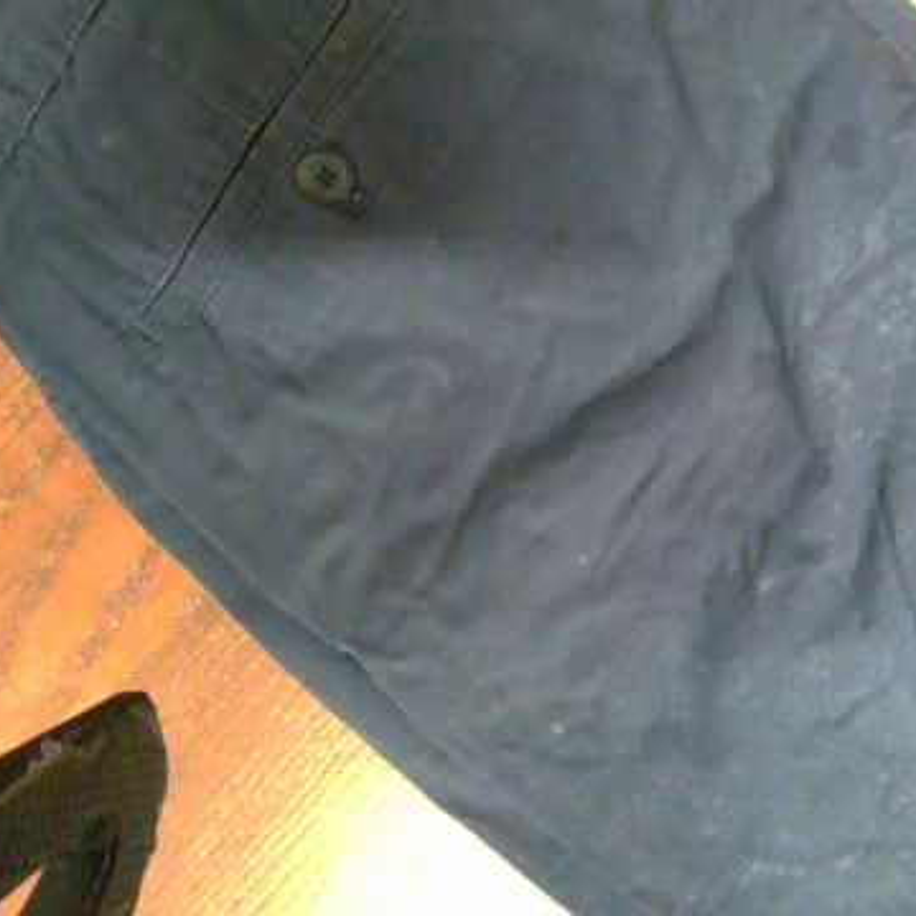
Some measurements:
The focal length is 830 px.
1. Fingertips to the dark button: how far, in cm? Return JSON.
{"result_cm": 19.6}
2. Determine the left-right offset of the navy cloth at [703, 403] from the fingertips. Report lengths in cm. Return JSON. Count right as positive.
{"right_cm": 4.1}
3. How far ahead of the fingertips, in the direction they point, is the navy cloth, in cm? Return JSON.
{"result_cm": 16.1}
